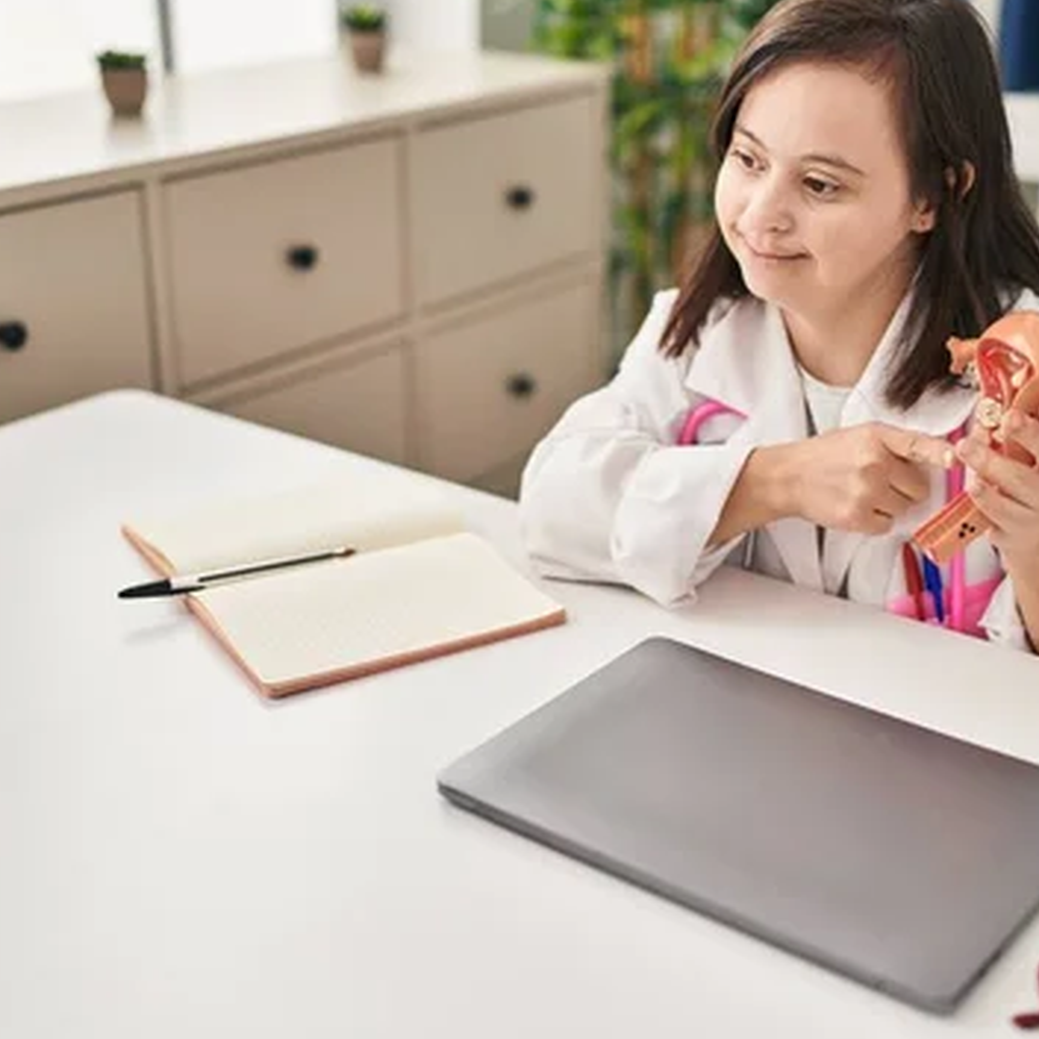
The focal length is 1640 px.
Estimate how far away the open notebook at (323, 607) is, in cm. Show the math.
Opposite edges: (121, 530), (563, 621)
True span across the line of sight ≈ 31.1 cm
Apparent span = √((563 − 121)² + (621 − 530)²) = 451 px
Distance = focal length × true span ÷ apparent span = 1640 × 31.1 ÷ 451 = 113.1 cm
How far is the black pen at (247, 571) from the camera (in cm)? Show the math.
Opposite edges: (117, 597), (354, 555)
True span across the line of sight ≈ 16.5 cm
Apparent span = √((354 − 117)² + (597 − 555)²) = 241 px
Distance = focal length × true span ÷ apparent span = 1640 × 16.5 ÷ 241 = 112.3 cm
